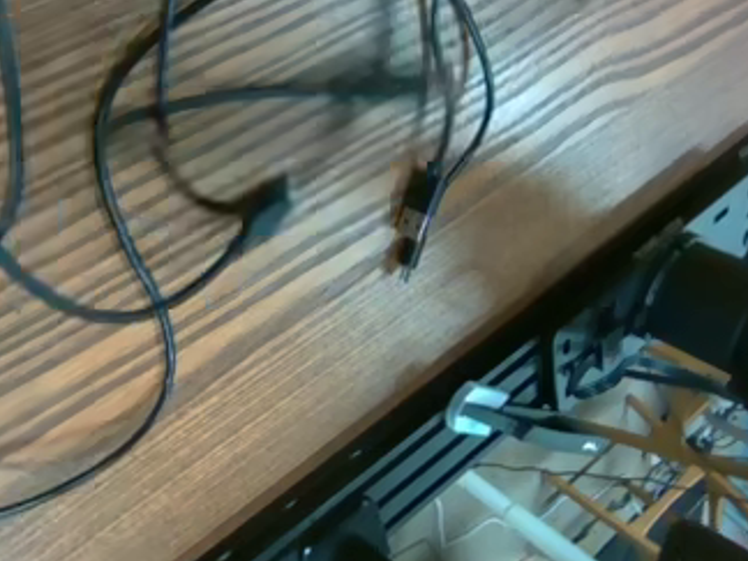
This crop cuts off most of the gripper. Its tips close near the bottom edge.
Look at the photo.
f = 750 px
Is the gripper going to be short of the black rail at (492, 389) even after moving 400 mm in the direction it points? no
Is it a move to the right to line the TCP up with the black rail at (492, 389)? yes
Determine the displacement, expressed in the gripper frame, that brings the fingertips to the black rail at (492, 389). right by 91 mm, then down by 150 mm, then forward by 257 mm
